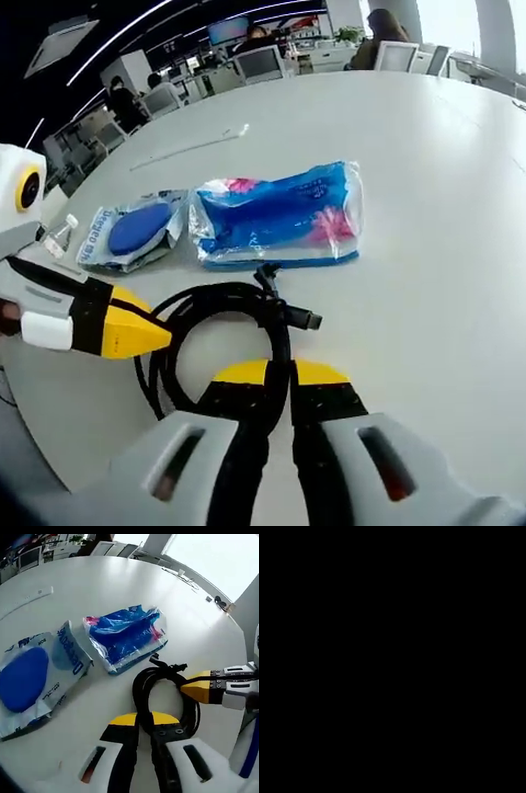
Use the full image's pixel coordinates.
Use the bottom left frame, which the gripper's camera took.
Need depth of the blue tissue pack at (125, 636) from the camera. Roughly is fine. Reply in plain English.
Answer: I'd say 167 mm.
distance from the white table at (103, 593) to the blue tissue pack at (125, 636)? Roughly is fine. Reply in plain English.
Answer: 172 mm
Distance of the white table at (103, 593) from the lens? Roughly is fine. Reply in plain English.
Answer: Roughly 248 mm from the viewpoint.
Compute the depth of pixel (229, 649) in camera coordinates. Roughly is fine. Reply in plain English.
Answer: I'd say 326 mm.
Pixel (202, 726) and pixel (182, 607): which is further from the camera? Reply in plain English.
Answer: The farther one is pixel (182, 607).
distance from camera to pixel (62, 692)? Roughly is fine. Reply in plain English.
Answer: The camera is 106 mm from pixel (62, 692).
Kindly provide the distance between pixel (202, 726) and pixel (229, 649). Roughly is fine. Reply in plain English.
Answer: That's roughly 378 mm.
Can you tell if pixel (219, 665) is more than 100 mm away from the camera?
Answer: yep
